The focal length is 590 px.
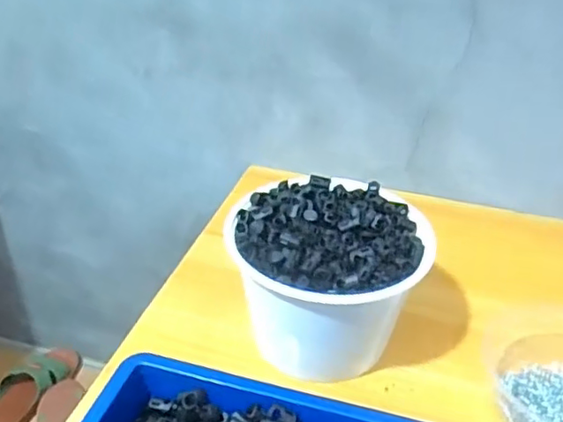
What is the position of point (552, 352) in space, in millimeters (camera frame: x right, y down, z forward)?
(243, 127, 533)

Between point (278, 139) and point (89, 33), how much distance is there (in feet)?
0.933

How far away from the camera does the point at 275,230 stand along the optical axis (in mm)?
476

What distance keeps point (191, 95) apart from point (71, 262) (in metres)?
0.390

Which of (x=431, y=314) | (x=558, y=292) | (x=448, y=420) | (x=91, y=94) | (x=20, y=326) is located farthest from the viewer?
(x=20, y=326)

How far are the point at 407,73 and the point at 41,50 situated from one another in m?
0.493

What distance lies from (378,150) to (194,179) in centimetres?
26.3

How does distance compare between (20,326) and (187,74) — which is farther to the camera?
(20,326)

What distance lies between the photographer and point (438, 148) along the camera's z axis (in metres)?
0.733

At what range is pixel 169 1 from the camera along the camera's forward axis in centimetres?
72.6

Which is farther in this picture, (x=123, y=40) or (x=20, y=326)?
(x=20, y=326)

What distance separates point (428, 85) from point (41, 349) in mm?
916

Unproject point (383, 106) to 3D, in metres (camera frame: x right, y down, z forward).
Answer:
(0.122, -0.125, 0.711)

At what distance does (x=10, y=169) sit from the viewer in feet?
3.087

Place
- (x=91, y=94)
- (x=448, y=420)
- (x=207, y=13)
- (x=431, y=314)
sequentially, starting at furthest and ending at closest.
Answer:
(x=91, y=94)
(x=207, y=13)
(x=431, y=314)
(x=448, y=420)

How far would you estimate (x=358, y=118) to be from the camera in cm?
73.0

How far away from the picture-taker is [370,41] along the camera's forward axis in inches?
26.29

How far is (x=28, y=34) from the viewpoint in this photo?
0.802 metres

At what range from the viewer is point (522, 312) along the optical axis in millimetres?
575

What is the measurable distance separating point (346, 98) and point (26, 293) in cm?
73.6

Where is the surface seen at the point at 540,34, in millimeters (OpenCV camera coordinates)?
(274, -186, 629)

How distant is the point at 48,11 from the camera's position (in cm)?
77.2

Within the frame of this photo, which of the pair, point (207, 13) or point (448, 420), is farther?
point (207, 13)
